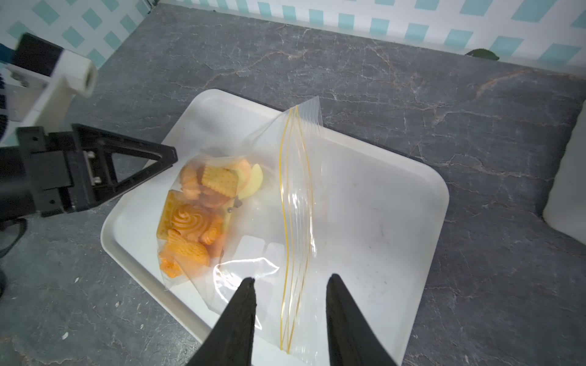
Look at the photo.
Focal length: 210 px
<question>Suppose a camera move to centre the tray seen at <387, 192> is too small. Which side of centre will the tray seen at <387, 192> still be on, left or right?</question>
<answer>right</answer>
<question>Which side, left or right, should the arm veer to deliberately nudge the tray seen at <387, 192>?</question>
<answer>right</answer>
